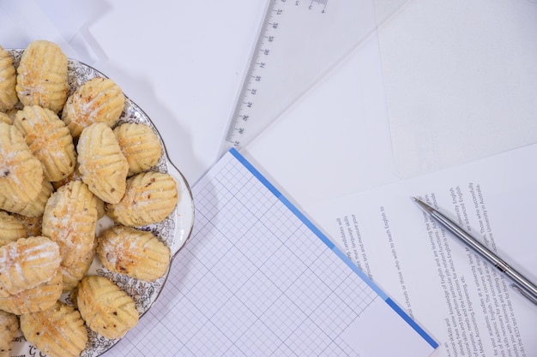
The distance from the camera to the silver pen comes out to sixty-one centimetres.
In this image, the depth of the graph paper notebook is roughly sixty-two centimetres.
Between the point at <287, 84> and the golden brown cookie near <71, 221>, the greater distance from the camera belongs to the point at <287, 84>.
Judging by eye, the point at <226, 43> is sixty-three centimetres from the camera.
The distance from the camera to the point at <243, 193> is sixty-two centimetres.
From the point at <243, 193> to the golden brown cookie near <71, 221> it is fourteen centimetres.
